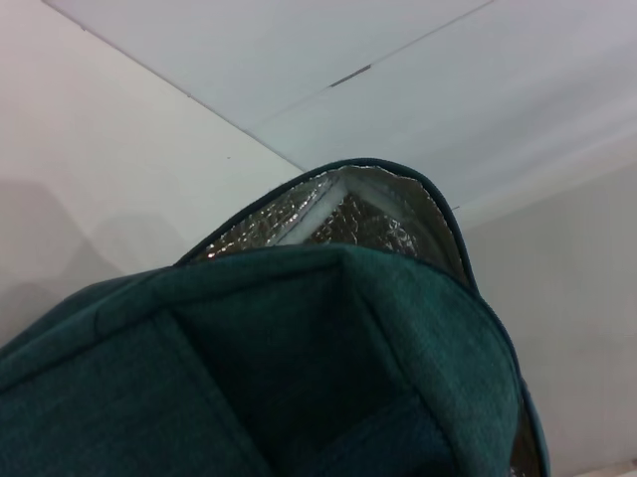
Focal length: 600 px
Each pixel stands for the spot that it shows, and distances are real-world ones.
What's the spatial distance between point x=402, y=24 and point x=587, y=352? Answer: 47.1 inches
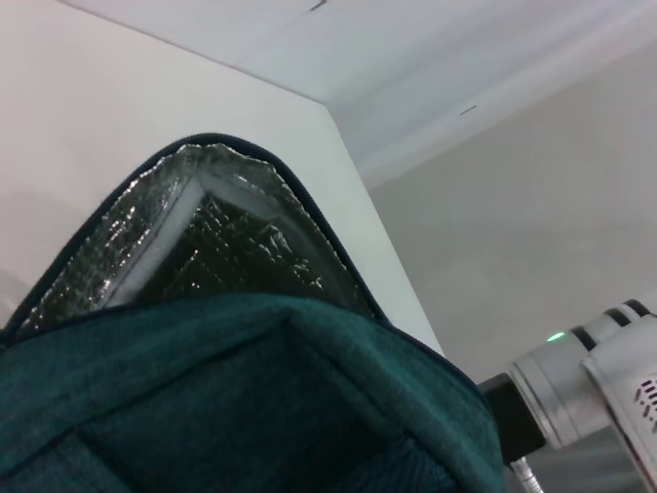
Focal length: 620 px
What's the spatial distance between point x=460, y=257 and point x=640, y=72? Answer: 23.1 inches
